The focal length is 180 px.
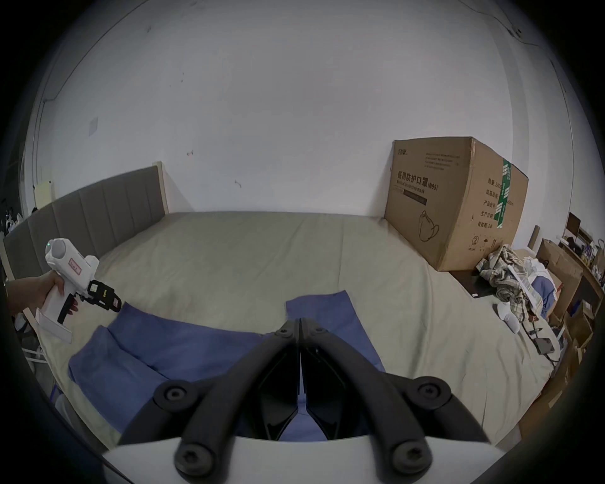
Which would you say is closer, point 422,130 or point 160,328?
point 160,328

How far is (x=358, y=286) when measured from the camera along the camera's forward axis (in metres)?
0.468

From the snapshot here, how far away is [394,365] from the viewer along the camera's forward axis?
0.840 feet

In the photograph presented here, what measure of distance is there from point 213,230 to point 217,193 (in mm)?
371

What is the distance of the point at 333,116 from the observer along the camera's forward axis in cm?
81.3

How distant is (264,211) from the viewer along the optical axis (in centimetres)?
103.3

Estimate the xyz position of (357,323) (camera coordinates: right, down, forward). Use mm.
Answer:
(119, 176, 354)

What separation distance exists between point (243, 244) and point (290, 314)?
1.242ft

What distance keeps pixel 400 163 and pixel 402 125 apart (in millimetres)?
258

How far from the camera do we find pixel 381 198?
102.0 centimetres

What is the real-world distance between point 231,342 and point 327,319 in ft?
0.678

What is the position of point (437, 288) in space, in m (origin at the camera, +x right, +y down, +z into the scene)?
(0.427, 0.145, 0.450)

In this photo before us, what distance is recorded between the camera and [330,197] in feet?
3.366

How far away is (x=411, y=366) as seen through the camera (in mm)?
247

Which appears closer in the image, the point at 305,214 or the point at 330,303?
the point at 330,303

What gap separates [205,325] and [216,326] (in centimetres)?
2.6

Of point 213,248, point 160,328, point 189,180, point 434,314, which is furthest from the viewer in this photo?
point 189,180

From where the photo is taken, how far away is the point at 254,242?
0.678m

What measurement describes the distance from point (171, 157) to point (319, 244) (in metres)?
1.123

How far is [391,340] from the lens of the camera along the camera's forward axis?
30.8 centimetres

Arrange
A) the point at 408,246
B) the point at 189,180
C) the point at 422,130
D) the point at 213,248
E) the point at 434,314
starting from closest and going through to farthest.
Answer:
the point at 434,314 < the point at 213,248 < the point at 408,246 < the point at 422,130 < the point at 189,180

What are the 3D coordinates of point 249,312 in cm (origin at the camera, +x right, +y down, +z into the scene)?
(-11.9, 15.8, 37.2)

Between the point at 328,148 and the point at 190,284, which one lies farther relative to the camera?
the point at 328,148
